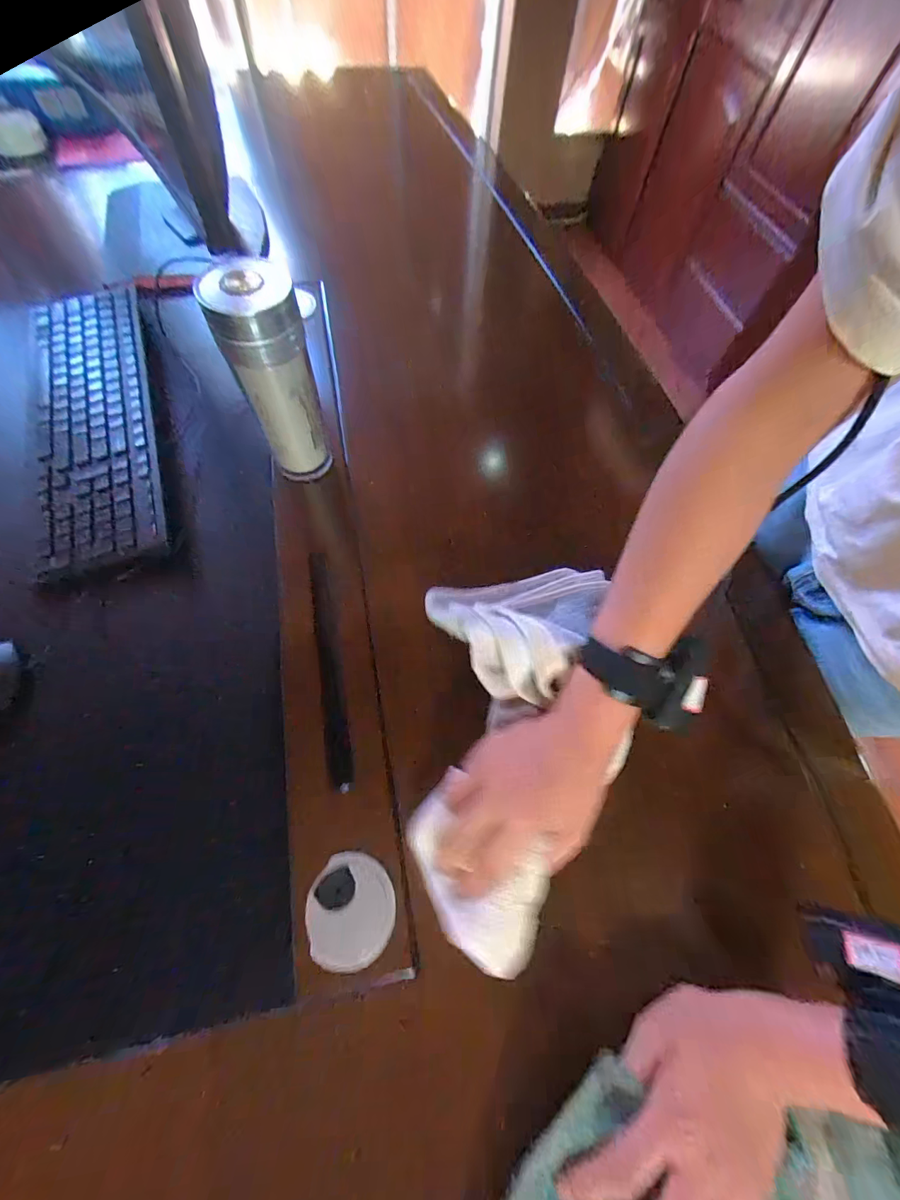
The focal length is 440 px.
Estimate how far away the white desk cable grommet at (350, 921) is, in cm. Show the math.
Edge pixels: (350, 851), (350, 974)
True size ≈ 8.8 cm
Size in the image = 974 - 851 = 123 px
Depth = focal length * true size / size in the image = 440 * 8.8 / 123 = 31.5 cm
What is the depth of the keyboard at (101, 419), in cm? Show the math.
Edge pixels: (70, 299), (105, 568)
True size ≈ 29.5 cm
Size in the image = sqrt((105 - 70)^2 + (568 - 299)^2) = 271 px
Depth = focal length * true size / size in the image = 440 * 29.5 / 271 = 47.9 cm
